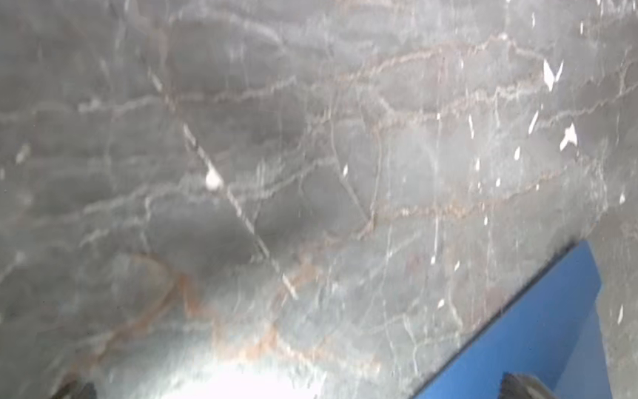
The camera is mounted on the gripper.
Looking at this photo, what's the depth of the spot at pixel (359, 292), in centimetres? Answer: 13.6 centimetres
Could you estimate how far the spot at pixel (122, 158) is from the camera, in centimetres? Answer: 9.7 centimetres
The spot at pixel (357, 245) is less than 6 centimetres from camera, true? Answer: No
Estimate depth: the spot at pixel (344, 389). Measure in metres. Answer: 0.137 metres
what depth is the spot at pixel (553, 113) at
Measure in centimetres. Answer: 17.6 centimetres
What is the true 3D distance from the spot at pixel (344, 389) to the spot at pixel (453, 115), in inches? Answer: 3.1 inches
